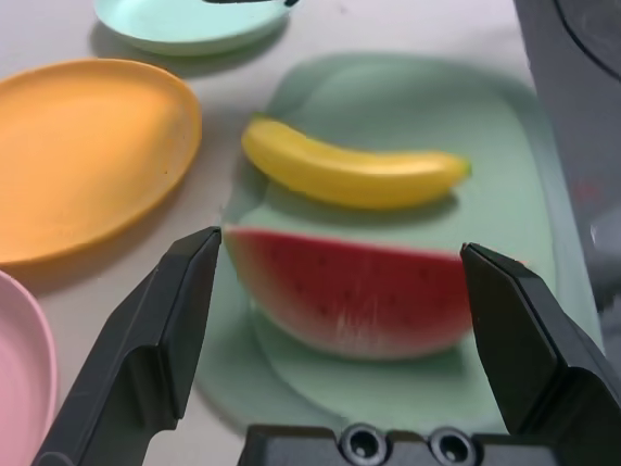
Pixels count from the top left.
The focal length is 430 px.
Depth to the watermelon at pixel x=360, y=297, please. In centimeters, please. approx. 17.3 centimeters
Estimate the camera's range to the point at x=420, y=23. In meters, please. approx. 0.418 meters
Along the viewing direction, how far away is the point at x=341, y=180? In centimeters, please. approx. 26.0 centimeters
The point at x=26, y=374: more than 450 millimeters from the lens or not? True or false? false
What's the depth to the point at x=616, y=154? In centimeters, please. approx. 138.7 centimeters
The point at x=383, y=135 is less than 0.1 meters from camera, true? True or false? false
